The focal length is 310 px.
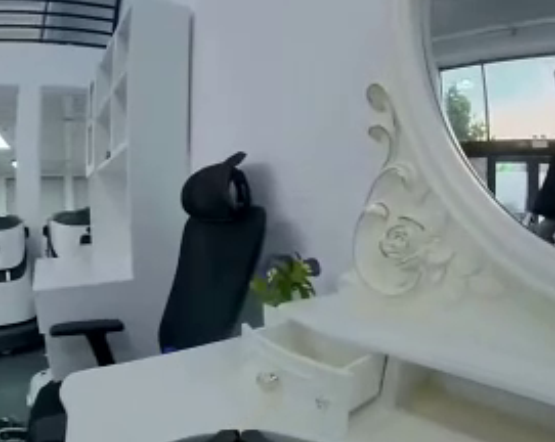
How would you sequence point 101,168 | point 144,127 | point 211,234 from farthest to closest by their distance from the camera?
point 101,168
point 144,127
point 211,234

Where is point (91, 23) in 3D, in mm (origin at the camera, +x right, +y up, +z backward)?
(-1904, 2211, -2824)

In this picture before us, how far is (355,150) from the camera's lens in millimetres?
582

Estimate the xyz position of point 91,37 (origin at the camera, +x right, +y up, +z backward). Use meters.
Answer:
(-1.890, 2.030, -2.830)

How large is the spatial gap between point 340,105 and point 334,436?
56.7cm

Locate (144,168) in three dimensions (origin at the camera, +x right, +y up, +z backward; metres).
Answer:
(-0.482, 0.204, -1.091)

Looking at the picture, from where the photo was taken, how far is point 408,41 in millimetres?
392

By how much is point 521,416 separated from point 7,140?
4858mm

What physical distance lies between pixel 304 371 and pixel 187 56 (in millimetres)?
1290

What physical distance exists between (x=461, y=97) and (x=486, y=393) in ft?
1.200

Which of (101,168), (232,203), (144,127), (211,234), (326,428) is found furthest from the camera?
(101,168)

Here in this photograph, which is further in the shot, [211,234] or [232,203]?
[211,234]

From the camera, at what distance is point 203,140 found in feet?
3.632

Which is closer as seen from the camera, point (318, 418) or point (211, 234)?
point (318, 418)

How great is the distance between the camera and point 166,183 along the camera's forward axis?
1.141 m

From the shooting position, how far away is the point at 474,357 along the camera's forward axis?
0.829ft

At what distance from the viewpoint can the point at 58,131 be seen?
3451 millimetres

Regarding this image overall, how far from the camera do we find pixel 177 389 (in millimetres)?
340

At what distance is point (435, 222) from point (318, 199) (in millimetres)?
303

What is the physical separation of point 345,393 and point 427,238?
22.6 centimetres

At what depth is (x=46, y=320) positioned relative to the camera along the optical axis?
836 millimetres

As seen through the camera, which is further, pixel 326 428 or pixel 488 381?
pixel 326 428

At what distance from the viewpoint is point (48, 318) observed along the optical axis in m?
0.841
